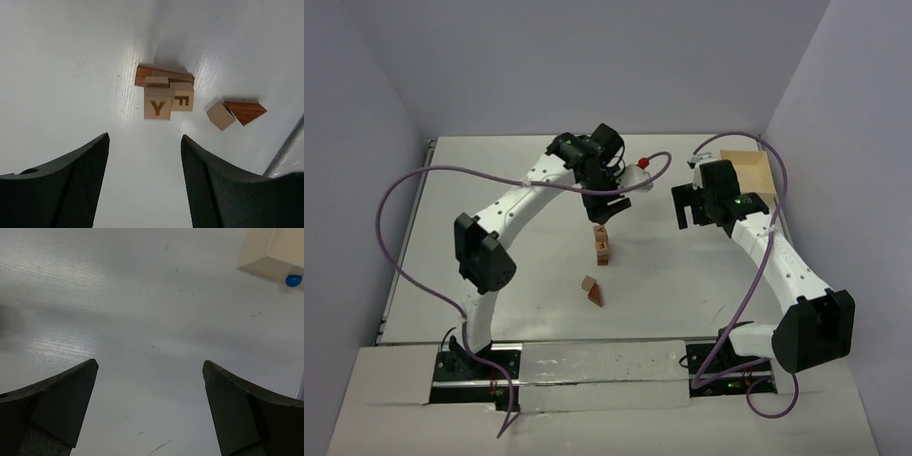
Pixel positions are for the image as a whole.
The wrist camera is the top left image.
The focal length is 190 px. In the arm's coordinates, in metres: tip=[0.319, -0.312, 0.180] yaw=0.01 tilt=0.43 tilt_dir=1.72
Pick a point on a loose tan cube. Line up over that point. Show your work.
Loose tan cube: pixel (220, 115)
Where the gripper would land: (150, 105)
Gap right in the image ≈ 0.105 m
Gap up in the image ≈ -0.047 m
Image right, in the arm's axes = (cos(yaw), sin(yaw)) = (cos(0.01), sin(0.01)) = (1.000, 0.010)
Image up, in the arm's axes = (-sin(yaw), cos(yaw)) = (-0.010, 1.000)
Move = gap right * image right + gap up * image up = 0.105 * (1.000, 0.010) + (-0.047) * (-0.010, 1.000) = (0.105, -0.046) m
Target = tip + move = (0.319, -0.312) + (0.105, -0.046) = (0.424, -0.358) m
Distance to move = sqrt(0.105^2 + (-0.046)^2) = 0.115 m
Lined up before moving (within 0.02 m)? 0.115 >= 0.02, so no
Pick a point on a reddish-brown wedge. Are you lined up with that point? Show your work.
Reddish-brown wedge: pixel (244, 111)
Where the gripper would land: (150, 105)
Gap right in the image ≈ 0.141 m
Gap up in the image ≈ -0.038 m
Image right, in the arm's axes = (cos(yaw), sin(yaw)) = (cos(0.01), sin(0.01)) = (1.000, 0.010)
Image up, in the arm's axes = (-sin(yaw), cos(yaw)) = (-0.010, 1.000)
Move = gap right * image right + gap up * image up = 0.141 * (1.000, 0.010) + (-0.038) * (-0.010, 1.000) = (0.141, -0.037) m
Target = tip + move = (0.319, -0.312) + (0.141, -0.037) = (0.460, -0.349) m
Distance to move = sqrt(0.141^2 + (-0.037)^2) = 0.146 m
Lined up (within 0.02 m)? 0.146 >= 0.02, so no
